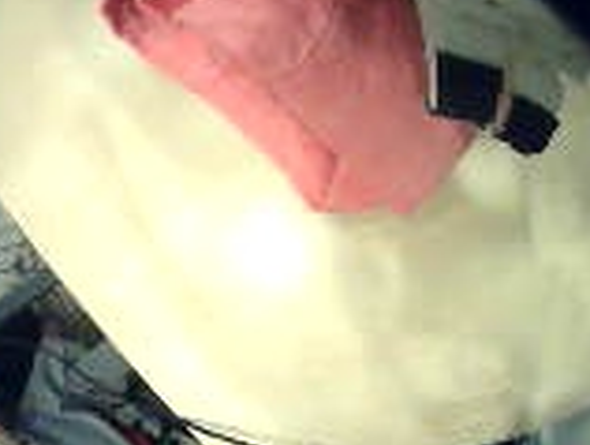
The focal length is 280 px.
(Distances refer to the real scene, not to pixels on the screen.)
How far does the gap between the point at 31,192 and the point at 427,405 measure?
1.175 ft

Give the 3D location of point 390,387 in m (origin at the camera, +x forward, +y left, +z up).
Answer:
(0.186, -0.078, -0.110)

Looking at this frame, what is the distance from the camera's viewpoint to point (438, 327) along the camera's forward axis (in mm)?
171

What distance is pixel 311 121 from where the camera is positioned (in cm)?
12.4

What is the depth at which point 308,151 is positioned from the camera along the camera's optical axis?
14.3 centimetres

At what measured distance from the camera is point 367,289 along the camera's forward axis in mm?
171

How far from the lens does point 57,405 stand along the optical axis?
518mm

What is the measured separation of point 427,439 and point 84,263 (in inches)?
13.03

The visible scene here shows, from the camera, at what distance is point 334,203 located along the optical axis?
13.2 centimetres

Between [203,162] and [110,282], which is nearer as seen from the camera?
[203,162]

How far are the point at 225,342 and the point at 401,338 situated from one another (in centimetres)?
12.4

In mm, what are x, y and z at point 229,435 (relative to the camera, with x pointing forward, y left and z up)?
(222, 55, -211)

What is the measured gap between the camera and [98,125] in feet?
0.519

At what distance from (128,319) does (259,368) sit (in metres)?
0.120

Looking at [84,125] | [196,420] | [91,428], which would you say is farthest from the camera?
[91,428]

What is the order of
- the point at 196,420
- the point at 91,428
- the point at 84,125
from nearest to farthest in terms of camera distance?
the point at 84,125 < the point at 196,420 < the point at 91,428

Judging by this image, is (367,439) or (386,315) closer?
(386,315)

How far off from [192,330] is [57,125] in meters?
0.184

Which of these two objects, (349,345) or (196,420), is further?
(196,420)

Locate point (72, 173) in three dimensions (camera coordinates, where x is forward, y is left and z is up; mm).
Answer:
(168, 147, 49)

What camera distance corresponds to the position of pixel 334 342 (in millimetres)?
182

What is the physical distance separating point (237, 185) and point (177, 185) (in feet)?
0.120

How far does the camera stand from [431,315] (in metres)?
0.170
